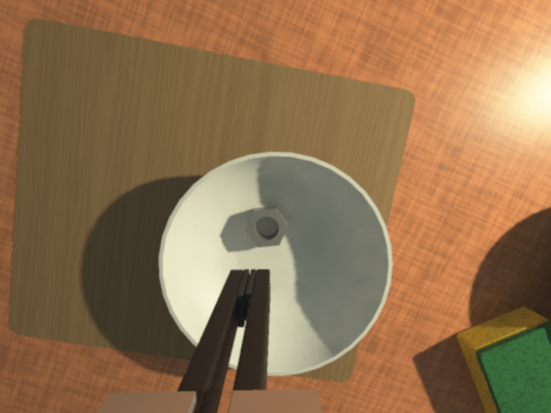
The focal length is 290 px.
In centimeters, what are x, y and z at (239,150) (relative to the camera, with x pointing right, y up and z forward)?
(-3.2, 5.0, 25.5)

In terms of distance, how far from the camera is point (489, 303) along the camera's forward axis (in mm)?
281

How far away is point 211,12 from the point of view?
0.238 metres

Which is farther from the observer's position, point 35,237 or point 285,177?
point 35,237

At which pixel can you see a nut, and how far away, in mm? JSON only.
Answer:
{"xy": [271, 237], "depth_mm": 249}

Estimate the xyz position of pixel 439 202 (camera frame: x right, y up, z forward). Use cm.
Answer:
(15.3, 0.4, 26.5)

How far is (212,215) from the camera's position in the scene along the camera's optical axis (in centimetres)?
24.7

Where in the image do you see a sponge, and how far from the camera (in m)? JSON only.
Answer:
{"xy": [518, 365], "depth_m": 0.254}

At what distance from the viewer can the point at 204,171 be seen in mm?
257

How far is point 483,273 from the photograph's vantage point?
0.905ft

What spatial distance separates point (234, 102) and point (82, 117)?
13.3 cm

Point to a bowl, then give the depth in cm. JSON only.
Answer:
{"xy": [307, 267], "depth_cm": 26.8}

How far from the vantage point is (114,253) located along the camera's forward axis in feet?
0.878

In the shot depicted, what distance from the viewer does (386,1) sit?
0.239 metres

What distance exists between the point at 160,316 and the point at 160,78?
21.9cm

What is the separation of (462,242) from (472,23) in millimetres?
194

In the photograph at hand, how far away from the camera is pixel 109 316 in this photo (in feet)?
0.908

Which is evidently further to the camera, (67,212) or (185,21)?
(67,212)

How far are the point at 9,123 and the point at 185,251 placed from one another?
192 mm
